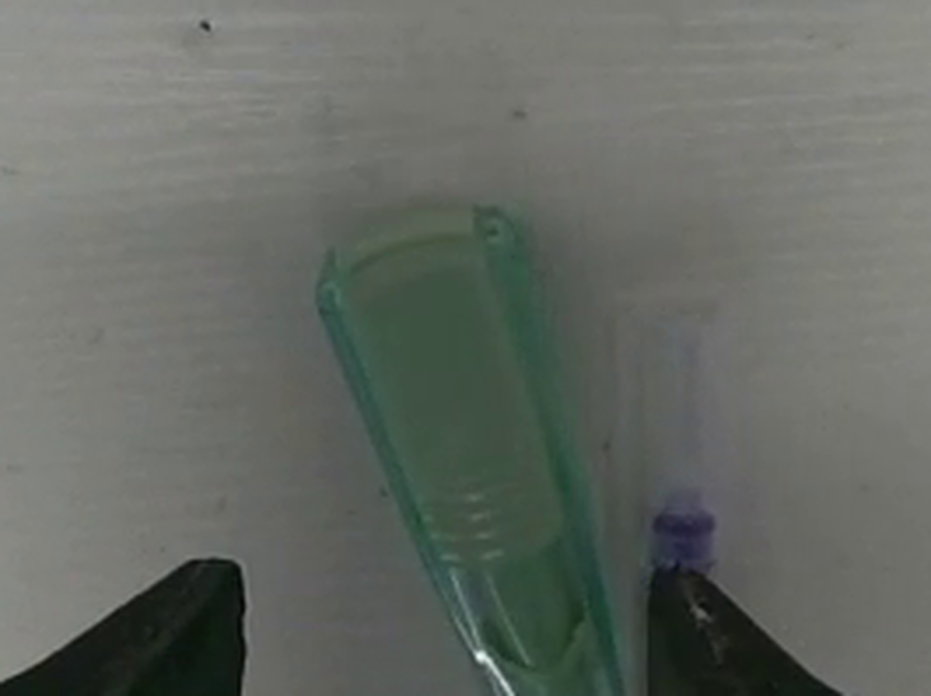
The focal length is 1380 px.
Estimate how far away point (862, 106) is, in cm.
17.4
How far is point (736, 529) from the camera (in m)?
0.203
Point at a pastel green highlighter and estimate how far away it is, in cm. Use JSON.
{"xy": [432, 306], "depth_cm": 17.3}
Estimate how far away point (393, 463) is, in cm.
18.6
